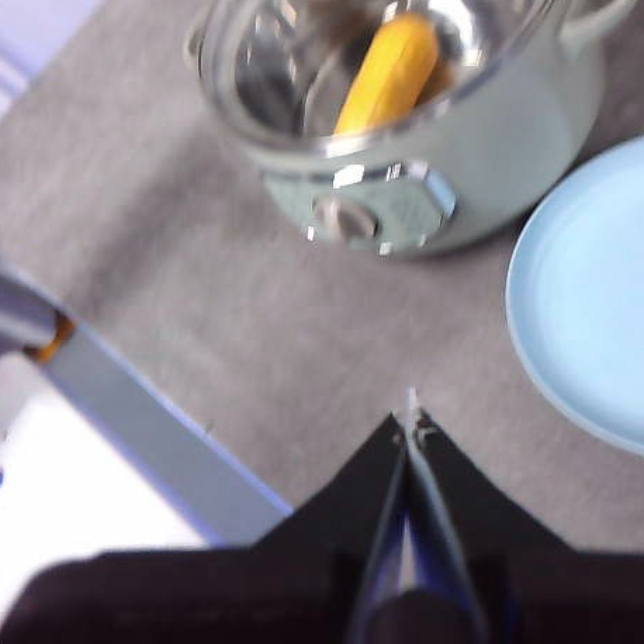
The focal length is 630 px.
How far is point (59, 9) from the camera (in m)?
1.28
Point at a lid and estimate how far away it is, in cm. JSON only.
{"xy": [287, 33], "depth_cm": 45.5}
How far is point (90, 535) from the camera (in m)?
0.46
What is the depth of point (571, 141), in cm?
39.3
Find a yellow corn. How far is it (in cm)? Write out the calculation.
Pixel: (402, 54)
Endpoints: (361, 66), (420, 94)
Span in pixels = sqrt((420 - 361)**2 + (94 - 66)**2) = 65 px
True span ~ 4.3 cm
Distance from the camera = focal length * true span / span in pixels = 630 * 4.3 / 65 = 41.7 cm
